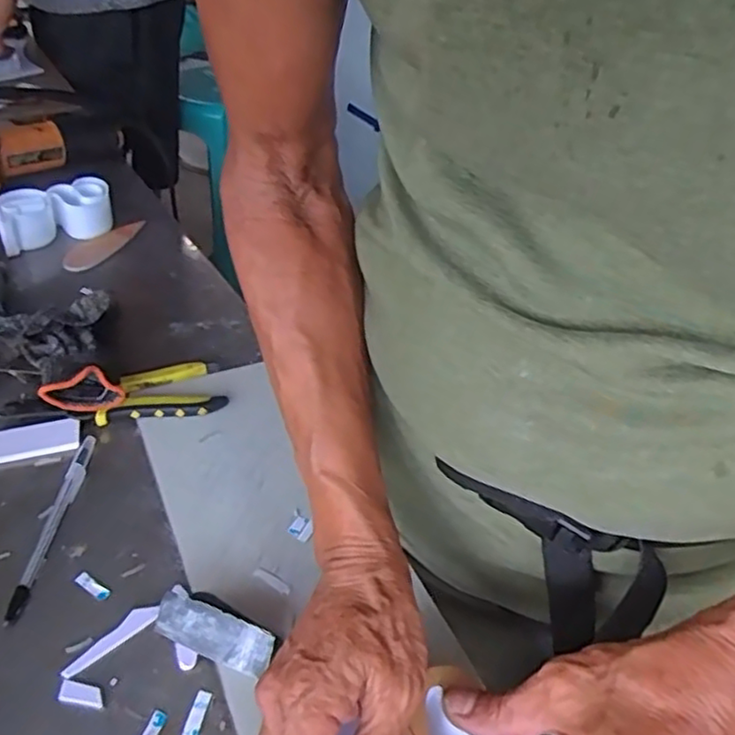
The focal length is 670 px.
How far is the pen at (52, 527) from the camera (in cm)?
46.1
